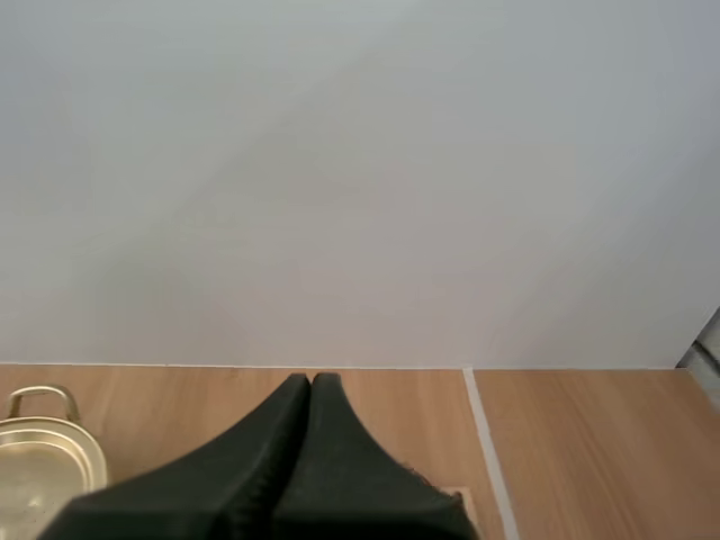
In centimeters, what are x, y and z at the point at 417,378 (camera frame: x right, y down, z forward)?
(6.4, 12.1, 50.5)

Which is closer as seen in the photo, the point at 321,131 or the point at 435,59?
the point at 435,59

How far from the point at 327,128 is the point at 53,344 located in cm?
40.0

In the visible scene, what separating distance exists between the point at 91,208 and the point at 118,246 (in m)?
0.042

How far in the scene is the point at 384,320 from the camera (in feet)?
1.530

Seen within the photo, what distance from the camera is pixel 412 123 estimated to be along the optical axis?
0.334m

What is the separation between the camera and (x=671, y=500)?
1.312ft

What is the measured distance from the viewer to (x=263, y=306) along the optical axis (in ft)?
1.480

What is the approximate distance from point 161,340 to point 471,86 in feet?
1.323

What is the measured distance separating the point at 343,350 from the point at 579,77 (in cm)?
34.4

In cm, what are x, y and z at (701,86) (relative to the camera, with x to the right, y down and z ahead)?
(25.3, -14.1, 32.3)

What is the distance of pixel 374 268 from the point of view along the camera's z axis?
42.3cm

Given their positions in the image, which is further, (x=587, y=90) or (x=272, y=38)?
(x=587, y=90)

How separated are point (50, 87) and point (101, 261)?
16.0cm

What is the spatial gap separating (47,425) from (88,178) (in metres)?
0.208

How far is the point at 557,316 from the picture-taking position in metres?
0.469

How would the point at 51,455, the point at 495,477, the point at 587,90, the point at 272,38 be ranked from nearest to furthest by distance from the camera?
1. the point at 272,38
2. the point at 587,90
3. the point at 51,455
4. the point at 495,477

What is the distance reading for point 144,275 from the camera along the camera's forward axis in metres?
0.422

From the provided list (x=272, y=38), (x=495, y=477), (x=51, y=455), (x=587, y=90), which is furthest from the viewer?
(x=495, y=477)

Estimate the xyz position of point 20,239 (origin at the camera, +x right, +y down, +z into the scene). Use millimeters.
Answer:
(-311, -32, 392)

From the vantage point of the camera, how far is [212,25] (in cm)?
28.9

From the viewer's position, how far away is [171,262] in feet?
1.354

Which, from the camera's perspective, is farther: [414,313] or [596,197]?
[414,313]
